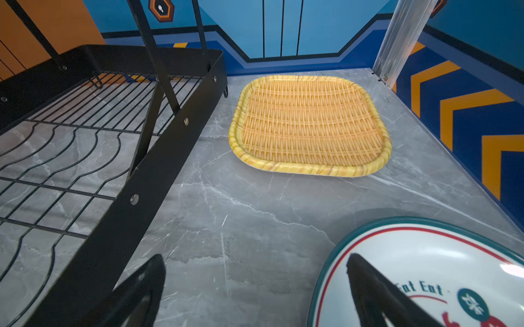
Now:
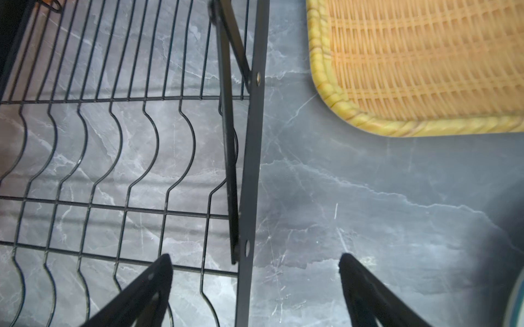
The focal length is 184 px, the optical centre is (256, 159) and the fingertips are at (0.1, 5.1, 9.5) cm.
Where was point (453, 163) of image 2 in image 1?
[308, 198]
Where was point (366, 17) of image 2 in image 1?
[270, 116]
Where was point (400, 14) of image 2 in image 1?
[289, 118]
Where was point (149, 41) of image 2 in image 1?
[141, 107]
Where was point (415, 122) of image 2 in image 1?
[274, 162]
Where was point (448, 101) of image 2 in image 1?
[301, 157]
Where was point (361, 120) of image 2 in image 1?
[245, 157]
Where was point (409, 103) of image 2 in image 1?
[280, 156]
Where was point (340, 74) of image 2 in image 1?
[245, 137]
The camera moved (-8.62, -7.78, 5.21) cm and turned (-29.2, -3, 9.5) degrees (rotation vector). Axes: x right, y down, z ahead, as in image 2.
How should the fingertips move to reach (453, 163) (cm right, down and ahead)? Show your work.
Match in image 1: (308, 198)
Lens distortion: small
With the camera's turn undone = (308, 198) rotated by (29.2, 3, -9.5) degrees = (319, 91)
Shift in x = 319 - 453 = -134 px
Pixels from centre = 319 - 256 = 63 px
Depth = (focal length * move right - pixels from centre * move ahead) / shift = (184 * (-8.62) - 63 * 5.21) / (-134) = (-1586.08 - 328.23) / (-134) = -1914.31 / (-134) = 14.3 cm
Right of the camera = (x - centre x) * depth / focal length = (453 - 256) * 14.3 / 184 = 15.3 cm
Down from the camera = (y - centre y) * depth / focal length = (163 - 159) * 14.3 / 184 = 0.3 cm
From the fingertips = (right, down, depth) - fingertips = (15.3, 0.3, 14.3) - (0.1, 5.1, 9.5) = (15.2, -4.8, 4.8) cm
Between the fingers? no
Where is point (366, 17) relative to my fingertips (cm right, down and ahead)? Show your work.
Match in image 1: (270, 116)
Lens distortion: small
With the camera's turn undone = (270, 116) rotated by (29.2, 3, -9.5) degrees = (267, -13)
Shift in x = 267 - 366 = -99 px
Pixels from centre = 267 - 256 = 11 px
Depth = (focal length * move right - pixels from centre * move ahead) / shift = (184 * (-8.62) - 11 * 5.21) / (-99) = (-1586.08 - 57.31) / (-99) = -1643.39 / (-99) = 16.6 cm
Right of the camera ≈ 9.9 cm
Down from the camera ≈ -12.0 cm
From the fingertips = (right, down, depth) - fingertips = (9.9, -12.0, 16.6) - (0.1, 5.1, 9.5) = (9.8, -17.1, 7.1) cm
Between the fingers? no
